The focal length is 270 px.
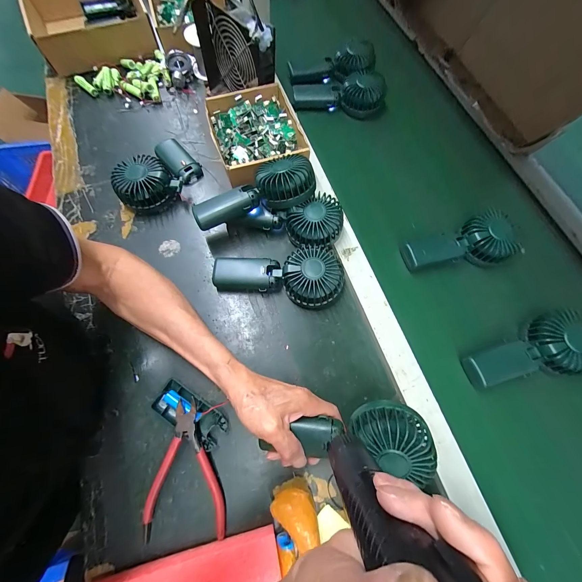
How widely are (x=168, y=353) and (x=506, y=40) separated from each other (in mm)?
958

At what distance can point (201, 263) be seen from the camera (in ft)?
1.339

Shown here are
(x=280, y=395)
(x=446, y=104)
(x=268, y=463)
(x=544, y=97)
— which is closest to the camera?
(x=280, y=395)

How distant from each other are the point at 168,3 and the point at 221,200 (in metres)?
0.521

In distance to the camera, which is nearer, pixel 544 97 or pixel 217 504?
pixel 217 504

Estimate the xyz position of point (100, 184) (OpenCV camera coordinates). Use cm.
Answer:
(-31.6, -17.7, 44.0)

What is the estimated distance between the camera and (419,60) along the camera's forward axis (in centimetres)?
62.2

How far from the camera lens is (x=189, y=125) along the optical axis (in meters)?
0.503

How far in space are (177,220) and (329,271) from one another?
26.9 centimetres

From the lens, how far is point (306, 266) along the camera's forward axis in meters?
0.361

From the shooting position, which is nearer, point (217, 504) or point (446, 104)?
point (217, 504)

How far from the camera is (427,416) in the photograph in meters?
0.342

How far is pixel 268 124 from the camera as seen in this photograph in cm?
45.7

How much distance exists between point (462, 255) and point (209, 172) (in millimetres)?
438

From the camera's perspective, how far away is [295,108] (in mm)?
525

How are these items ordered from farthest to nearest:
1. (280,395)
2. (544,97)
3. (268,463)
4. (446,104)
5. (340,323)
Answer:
(544,97)
(446,104)
(340,323)
(268,463)
(280,395)

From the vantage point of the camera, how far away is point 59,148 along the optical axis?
1.510 feet

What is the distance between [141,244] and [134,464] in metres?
0.299

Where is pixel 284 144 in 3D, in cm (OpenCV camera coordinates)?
(-1.1, -23.8, 43.1)

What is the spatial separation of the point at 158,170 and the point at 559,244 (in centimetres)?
74.1

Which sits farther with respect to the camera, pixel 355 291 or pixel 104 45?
pixel 104 45

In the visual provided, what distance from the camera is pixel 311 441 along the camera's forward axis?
0.287 metres

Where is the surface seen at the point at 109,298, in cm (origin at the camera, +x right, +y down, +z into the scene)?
(-22.8, 1.0, 33.2)
